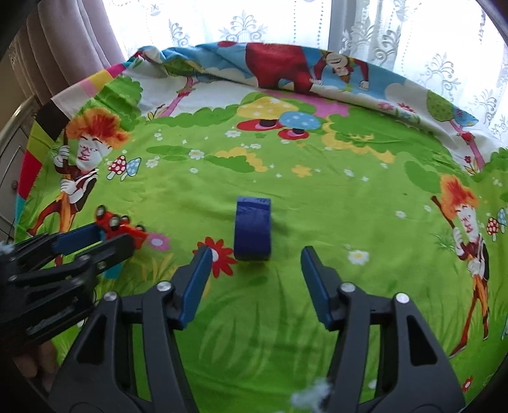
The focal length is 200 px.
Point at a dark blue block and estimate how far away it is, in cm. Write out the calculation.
Pixel: (252, 228)
Edges: (251, 261), (254, 197)
Size in the image = sqrt((254 - 251)^2 + (261 - 197)^2) = 64 px
Real size ≈ 5.1 cm
Depth = focal length * real size / size in the image = 200 * 5.1 / 64 = 15.9 cm
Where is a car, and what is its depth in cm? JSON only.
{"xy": [111, 222], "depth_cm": 12.2}
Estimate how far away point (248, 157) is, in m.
0.22
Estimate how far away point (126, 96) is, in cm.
26.9
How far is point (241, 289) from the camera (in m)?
0.14
